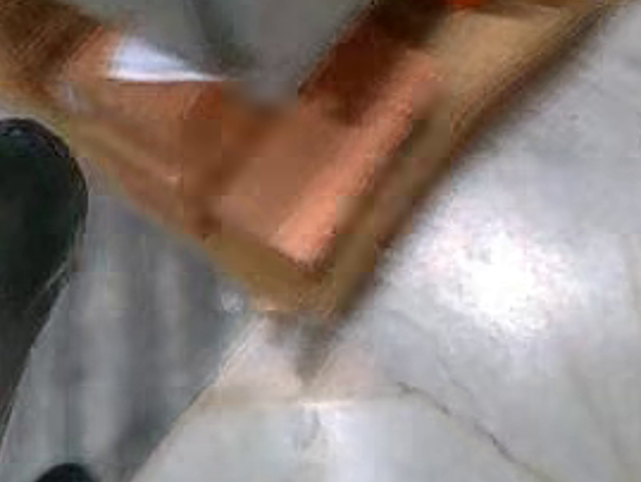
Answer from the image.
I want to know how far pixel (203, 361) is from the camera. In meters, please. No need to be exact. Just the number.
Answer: 0.76
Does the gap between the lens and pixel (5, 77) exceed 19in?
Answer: yes
